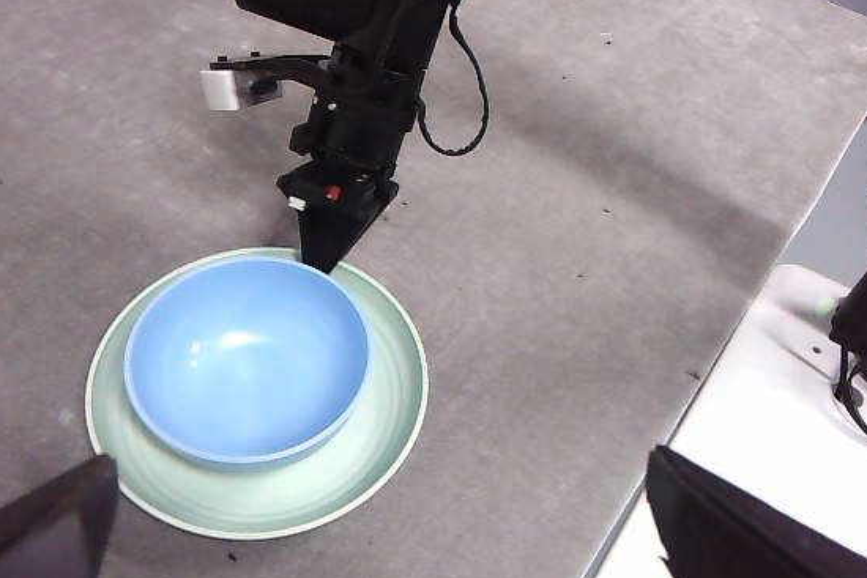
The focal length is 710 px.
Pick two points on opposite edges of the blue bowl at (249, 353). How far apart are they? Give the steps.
Physical span ≈ 13.4 cm
Opposite edges: (125, 361), (368, 361)
Span in the image = 368 − 125 = 243 px
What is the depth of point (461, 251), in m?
0.54
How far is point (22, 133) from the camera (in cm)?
58.8
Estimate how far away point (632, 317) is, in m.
0.52
